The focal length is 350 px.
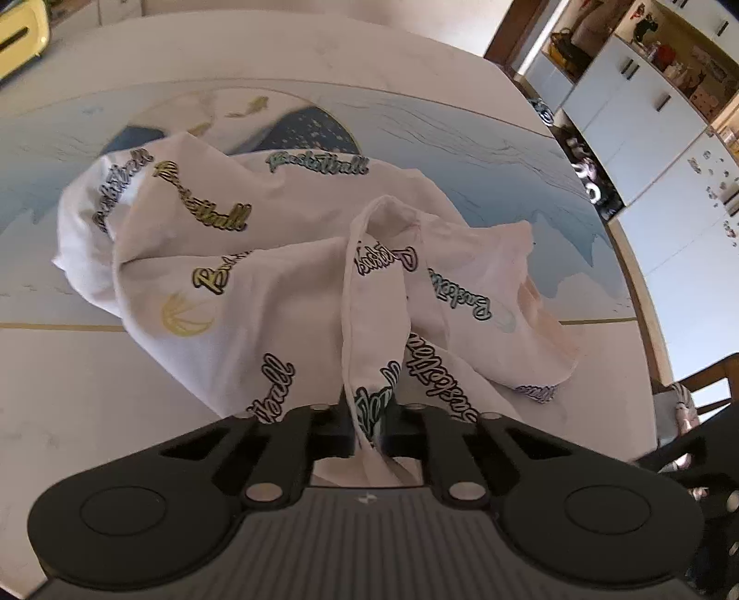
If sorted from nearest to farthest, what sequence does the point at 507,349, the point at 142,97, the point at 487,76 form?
the point at 507,349
the point at 142,97
the point at 487,76

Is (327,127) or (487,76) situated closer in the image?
(327,127)

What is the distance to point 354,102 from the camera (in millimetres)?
311

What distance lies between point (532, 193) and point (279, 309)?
0.964 feet

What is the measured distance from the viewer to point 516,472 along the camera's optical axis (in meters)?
0.06

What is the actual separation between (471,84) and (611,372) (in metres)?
0.41

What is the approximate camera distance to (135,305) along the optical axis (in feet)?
0.46

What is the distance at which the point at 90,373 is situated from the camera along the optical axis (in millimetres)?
153

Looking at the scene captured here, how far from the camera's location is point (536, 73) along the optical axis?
6.807 ft

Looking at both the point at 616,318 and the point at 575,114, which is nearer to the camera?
the point at 616,318

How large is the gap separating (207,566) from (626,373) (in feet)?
1.14

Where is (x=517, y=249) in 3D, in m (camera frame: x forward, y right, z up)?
(0.221, 0.104, 0.036)

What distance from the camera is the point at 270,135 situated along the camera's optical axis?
265mm

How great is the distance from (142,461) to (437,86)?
46.3 centimetres

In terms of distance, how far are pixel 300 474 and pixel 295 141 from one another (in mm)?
271

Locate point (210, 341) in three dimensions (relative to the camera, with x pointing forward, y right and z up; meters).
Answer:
(0.144, -0.071, -0.018)

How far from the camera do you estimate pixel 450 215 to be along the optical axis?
0.791ft

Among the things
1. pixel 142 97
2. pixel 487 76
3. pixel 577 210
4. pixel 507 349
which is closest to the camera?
pixel 507 349

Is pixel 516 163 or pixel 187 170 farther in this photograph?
pixel 516 163

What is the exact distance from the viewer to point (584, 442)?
0.696 ft

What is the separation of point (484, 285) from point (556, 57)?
113.93 inches

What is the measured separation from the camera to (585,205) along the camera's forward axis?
1.137 ft

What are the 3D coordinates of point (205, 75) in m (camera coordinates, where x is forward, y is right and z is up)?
(0.283, -0.175, 0.245)
